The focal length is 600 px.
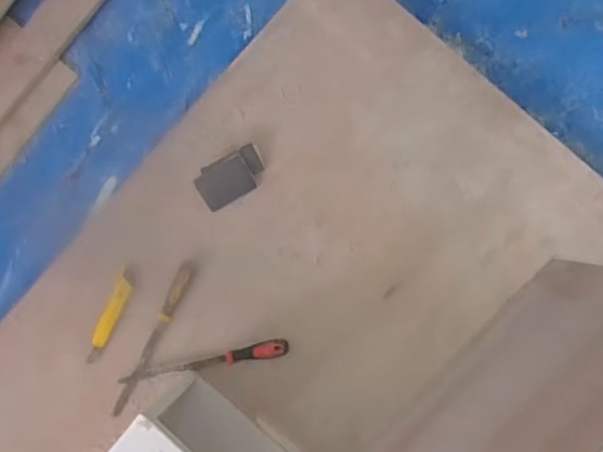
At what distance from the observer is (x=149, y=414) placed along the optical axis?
0.79 m

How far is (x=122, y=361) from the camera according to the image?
1.05m

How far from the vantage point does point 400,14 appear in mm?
1025

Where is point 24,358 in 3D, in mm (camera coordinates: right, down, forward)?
(-494, 236, 1056)

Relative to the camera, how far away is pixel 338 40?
1.04 meters

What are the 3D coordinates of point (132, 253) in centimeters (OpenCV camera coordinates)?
(-29.9, 4.9, 105.8)

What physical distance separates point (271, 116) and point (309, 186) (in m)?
0.14

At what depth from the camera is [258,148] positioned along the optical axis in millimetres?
1037

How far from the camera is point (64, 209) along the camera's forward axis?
108.9 cm

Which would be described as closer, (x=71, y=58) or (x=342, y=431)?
(x=342, y=431)

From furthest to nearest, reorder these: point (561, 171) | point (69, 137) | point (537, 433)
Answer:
point (69, 137) → point (561, 171) → point (537, 433)

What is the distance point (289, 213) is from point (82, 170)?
39.5 centimetres

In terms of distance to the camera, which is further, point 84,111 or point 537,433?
point 84,111

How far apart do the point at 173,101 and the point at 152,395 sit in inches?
20.67

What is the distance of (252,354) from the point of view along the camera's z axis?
102.6cm

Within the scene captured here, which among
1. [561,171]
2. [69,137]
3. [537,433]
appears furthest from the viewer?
[69,137]

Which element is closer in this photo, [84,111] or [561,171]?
[561,171]

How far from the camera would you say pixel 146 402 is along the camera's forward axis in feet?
3.42

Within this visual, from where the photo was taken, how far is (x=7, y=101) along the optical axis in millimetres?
1101

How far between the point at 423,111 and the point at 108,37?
23.16 inches

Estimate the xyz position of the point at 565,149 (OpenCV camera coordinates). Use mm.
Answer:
(429, -124, 1002)

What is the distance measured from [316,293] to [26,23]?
0.72 meters

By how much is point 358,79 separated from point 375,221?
245 millimetres
